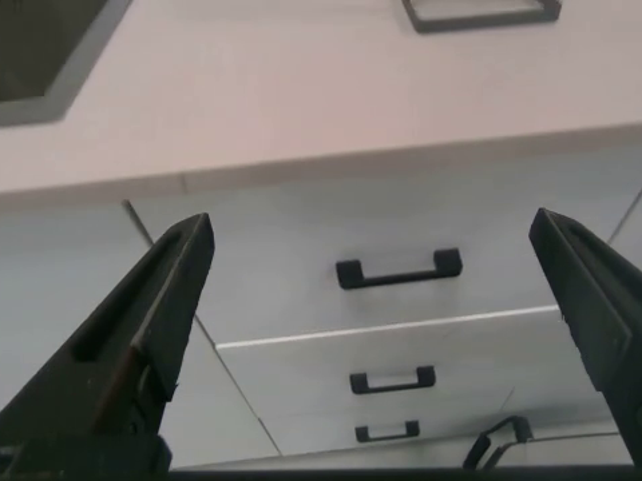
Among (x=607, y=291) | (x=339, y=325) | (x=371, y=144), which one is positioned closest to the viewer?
(x=607, y=291)

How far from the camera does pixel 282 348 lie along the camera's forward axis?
0.482m

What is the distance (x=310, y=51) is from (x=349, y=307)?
23.4cm

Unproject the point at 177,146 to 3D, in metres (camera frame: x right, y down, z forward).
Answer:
(-0.087, -0.058, 0.275)

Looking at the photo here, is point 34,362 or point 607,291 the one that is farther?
point 34,362

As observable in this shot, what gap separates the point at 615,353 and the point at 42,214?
32.7 cm

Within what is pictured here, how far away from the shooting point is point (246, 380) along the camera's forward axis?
0.541m

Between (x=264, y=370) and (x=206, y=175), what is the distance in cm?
32.2

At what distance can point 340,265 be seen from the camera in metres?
0.372

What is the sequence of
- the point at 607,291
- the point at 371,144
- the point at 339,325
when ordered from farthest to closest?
the point at 339,325 → the point at 371,144 → the point at 607,291

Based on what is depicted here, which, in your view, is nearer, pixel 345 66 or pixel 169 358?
pixel 169 358

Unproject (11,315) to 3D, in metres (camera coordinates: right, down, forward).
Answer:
(-0.268, 0.066, 0.393)

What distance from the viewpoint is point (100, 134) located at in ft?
0.949

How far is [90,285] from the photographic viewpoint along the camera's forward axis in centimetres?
36.9

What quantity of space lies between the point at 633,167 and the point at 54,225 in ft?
1.357

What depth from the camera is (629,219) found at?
35.8 cm

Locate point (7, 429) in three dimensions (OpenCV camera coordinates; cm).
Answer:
(-4.8, 2.9, 6.9)

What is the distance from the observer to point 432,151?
266mm

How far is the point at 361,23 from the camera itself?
0.372 meters

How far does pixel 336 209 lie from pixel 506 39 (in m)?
0.191

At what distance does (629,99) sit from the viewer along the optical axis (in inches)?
10.83

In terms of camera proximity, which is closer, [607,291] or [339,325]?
[607,291]

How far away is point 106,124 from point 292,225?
5.52 inches
